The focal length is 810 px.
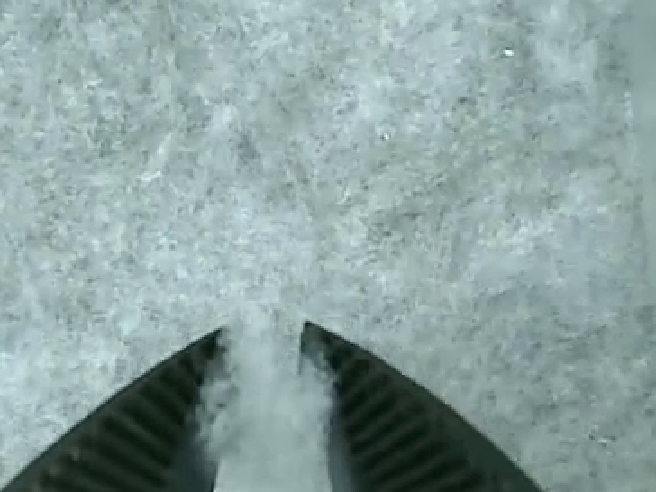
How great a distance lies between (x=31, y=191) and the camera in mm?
146

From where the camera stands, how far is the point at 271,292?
0.151m

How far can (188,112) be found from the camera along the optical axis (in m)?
0.140

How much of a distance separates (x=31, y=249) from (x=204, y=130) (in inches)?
1.60

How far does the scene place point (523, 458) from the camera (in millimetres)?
161

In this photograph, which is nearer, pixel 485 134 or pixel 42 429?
pixel 485 134

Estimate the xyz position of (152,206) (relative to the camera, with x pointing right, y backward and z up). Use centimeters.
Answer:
(-3.2, -14.6, 0.7)

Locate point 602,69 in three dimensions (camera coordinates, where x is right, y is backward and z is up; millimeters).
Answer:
(45, -136, 29)

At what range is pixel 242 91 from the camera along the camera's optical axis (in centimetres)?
13.9

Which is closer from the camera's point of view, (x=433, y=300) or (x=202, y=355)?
(x=202, y=355)

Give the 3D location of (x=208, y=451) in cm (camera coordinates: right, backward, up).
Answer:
(-1.7, -11.5, -2.9)

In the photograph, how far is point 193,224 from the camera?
147 mm

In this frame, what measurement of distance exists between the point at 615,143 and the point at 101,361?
0.102 m

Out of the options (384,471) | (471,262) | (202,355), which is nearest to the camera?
(384,471)

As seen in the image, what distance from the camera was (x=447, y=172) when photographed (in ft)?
0.468

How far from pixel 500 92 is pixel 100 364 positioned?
90 millimetres

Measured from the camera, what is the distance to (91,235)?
0.148 meters

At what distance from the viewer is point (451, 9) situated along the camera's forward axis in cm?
13.3

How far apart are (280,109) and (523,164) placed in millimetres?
43

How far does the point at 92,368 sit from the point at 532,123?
0.094 m

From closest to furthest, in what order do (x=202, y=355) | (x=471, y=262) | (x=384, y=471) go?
(x=384, y=471), (x=202, y=355), (x=471, y=262)

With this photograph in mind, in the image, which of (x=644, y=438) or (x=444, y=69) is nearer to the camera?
(x=444, y=69)
